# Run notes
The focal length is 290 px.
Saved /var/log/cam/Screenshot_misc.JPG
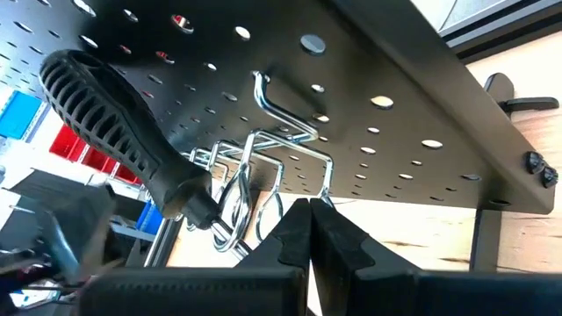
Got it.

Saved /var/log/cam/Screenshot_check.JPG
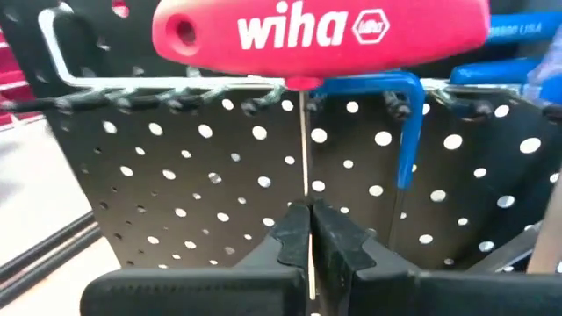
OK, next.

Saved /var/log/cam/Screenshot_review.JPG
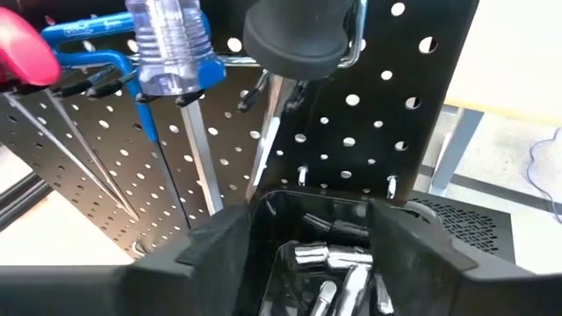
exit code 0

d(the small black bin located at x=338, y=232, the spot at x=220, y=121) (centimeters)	10
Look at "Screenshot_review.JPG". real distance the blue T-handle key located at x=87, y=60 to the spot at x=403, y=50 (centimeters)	13
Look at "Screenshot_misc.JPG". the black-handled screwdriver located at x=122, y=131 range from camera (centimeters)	11
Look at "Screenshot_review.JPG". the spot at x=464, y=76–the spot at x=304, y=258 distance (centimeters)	73
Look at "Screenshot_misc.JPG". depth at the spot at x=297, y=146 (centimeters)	12
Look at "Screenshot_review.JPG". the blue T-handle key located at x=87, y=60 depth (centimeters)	12
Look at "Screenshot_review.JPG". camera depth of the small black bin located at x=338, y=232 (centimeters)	18
